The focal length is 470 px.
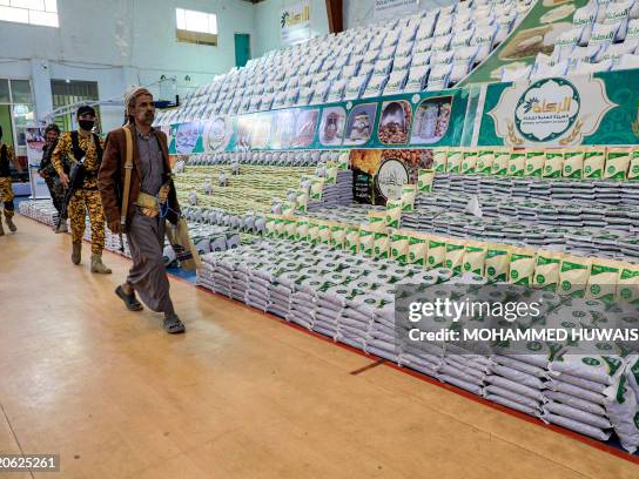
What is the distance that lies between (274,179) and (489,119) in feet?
8.64

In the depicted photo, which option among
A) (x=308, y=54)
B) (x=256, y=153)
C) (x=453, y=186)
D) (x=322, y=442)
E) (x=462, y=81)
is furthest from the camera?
(x=308, y=54)

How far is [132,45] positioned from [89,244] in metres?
10.4

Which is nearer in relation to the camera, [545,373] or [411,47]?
[545,373]

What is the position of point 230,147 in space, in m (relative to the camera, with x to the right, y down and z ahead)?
(-1.50, -1.56, 7.96)

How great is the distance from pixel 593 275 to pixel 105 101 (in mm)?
9935

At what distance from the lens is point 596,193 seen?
11.0ft

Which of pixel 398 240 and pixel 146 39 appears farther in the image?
pixel 146 39

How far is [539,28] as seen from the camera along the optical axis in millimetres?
5709

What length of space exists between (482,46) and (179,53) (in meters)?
12.3

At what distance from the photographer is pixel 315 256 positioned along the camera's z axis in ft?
12.1

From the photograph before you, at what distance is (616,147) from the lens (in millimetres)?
3535

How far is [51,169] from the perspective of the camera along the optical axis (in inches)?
234

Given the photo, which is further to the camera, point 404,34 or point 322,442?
point 404,34

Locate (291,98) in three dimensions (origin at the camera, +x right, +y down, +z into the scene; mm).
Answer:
(-448, -2306, 7653)

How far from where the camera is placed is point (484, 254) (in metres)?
3.00

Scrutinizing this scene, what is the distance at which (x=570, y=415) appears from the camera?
1.93m

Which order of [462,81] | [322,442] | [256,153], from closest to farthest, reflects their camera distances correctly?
[322,442], [462,81], [256,153]

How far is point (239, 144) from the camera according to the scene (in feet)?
25.5

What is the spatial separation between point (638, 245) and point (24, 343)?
385cm

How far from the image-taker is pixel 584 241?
2.92 meters

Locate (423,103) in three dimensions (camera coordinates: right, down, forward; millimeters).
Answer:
(1128, -1471, 5062)

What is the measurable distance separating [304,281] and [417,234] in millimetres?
881
